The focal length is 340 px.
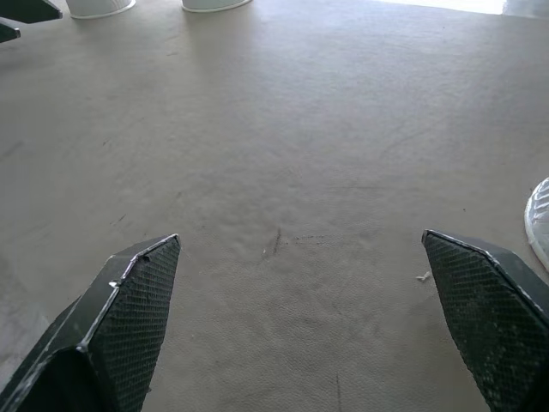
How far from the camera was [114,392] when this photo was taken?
0.204ft

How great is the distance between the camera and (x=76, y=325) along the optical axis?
0.059 meters

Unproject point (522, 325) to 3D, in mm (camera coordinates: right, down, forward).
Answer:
(46, 22, 61)

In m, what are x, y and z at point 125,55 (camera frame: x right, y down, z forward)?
(-0.115, -0.119, 0.267)

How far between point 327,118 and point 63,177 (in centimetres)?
13.5

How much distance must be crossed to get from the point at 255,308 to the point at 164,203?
64mm

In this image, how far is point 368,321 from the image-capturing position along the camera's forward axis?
0.337 ft

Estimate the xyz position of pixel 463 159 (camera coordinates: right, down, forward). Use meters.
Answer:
(0.084, -0.020, 0.147)

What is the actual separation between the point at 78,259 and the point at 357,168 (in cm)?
11.9

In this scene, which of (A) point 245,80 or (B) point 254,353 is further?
(A) point 245,80

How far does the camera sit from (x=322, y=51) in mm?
238

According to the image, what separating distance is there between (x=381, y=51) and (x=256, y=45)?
9.2 centimetres

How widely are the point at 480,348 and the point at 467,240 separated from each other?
2.5 centimetres

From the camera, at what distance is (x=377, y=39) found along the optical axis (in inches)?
9.63

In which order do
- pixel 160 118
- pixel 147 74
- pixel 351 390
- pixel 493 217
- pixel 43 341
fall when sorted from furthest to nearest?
pixel 147 74 → pixel 160 118 → pixel 493 217 → pixel 351 390 → pixel 43 341

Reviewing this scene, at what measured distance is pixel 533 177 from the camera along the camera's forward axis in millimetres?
135

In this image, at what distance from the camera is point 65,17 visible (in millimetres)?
363

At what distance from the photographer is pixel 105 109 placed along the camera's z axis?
8.12 inches

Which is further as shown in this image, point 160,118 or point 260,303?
point 160,118

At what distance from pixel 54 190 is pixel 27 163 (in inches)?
1.38

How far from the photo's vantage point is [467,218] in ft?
0.409

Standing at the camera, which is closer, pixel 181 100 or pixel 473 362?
pixel 473 362

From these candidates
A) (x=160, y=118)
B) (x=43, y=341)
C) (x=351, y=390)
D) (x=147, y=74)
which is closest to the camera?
(x=43, y=341)
